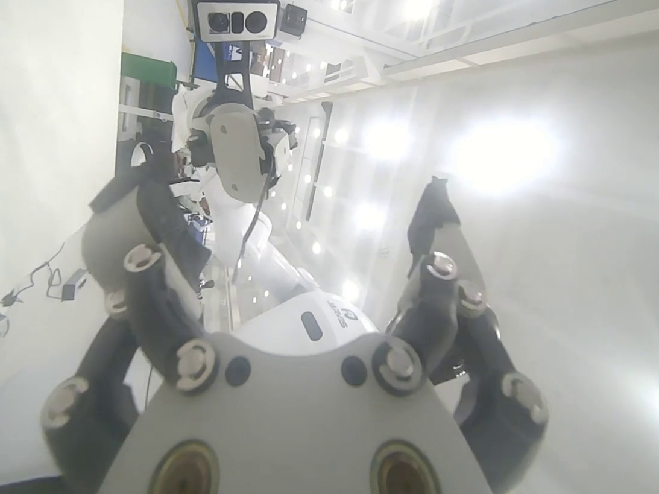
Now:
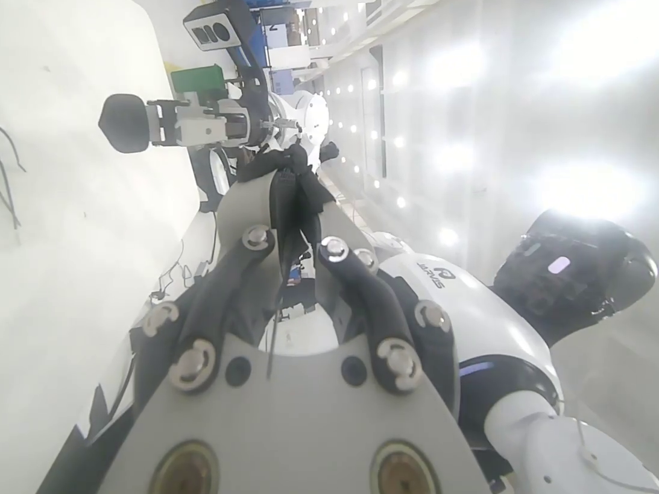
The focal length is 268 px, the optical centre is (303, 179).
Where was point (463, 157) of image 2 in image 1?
[377, 218]
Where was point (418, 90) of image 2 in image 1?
[354, 150]
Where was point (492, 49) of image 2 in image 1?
[416, 136]
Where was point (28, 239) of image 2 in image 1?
out of view
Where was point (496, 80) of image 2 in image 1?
[413, 162]
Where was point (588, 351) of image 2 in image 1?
hidden
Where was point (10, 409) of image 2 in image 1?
out of view
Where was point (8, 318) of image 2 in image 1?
out of view
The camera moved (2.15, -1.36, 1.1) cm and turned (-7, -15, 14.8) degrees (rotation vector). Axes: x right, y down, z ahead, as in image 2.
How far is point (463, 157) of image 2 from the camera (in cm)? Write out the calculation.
Match in image 1: (377, 218)
Lens distortion: small
Without the rotation = (377, 218) rotated by (7, 15, -14.8) degrees = (463, 156)
Parallax in y = 156 − 157 = -1 px, too small to triangulate
Depth by eye ≈ 378.0 cm
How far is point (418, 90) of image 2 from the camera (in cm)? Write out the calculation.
Match in image 1: (354, 150)
Lens distortion: small
Without the rotation = (354, 150) rotated by (7, 15, -14.8) degrees = (419, 89)
Parallax in x = 419 − 418 = 1 px, too small to triangulate
Depth by eye ≈ 460.0 cm
